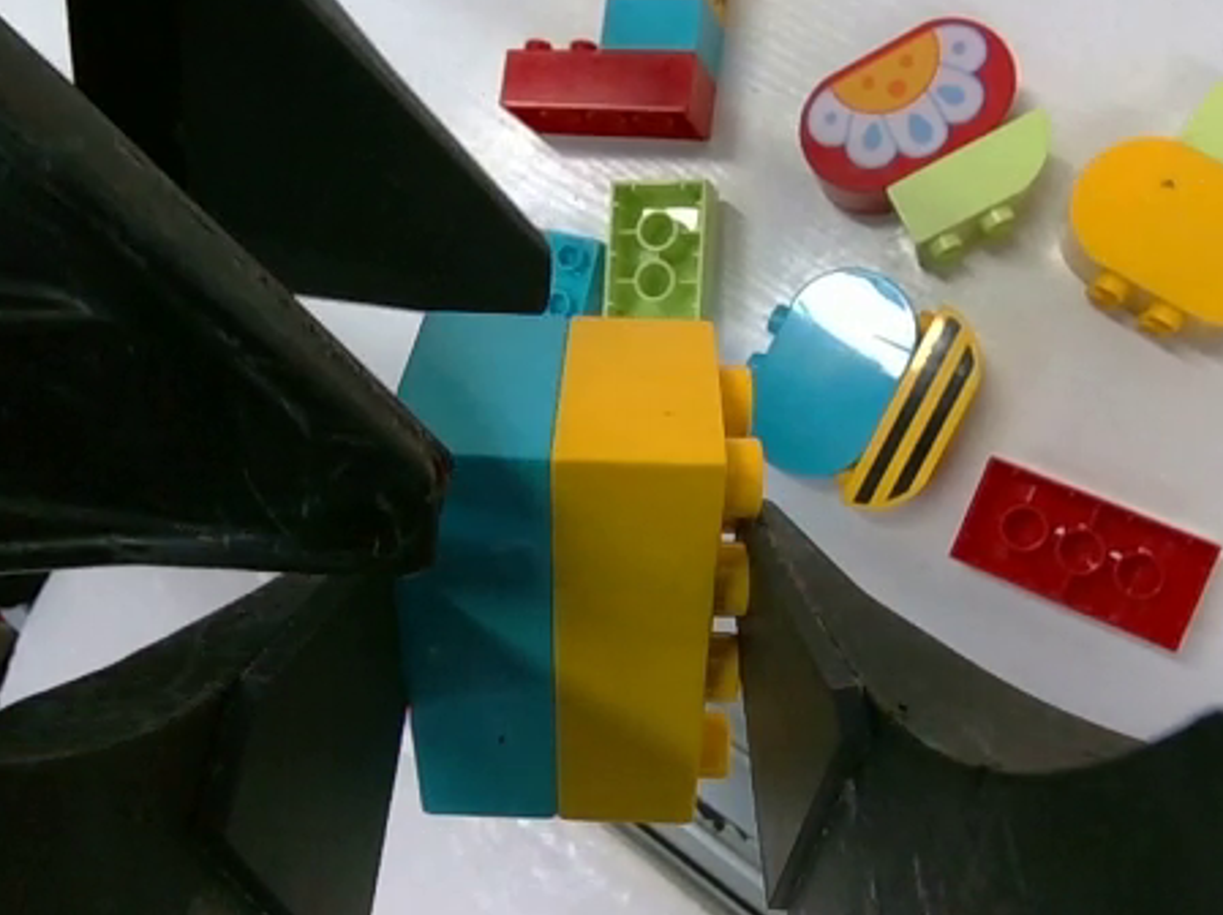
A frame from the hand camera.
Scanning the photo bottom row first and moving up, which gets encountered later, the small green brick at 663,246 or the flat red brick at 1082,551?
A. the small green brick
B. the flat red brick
A
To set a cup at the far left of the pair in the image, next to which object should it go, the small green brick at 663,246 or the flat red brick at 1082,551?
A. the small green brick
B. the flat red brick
A
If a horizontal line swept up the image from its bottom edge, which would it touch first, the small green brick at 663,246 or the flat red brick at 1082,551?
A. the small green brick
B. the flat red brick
B
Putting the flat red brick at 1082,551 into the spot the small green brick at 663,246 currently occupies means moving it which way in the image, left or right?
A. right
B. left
B
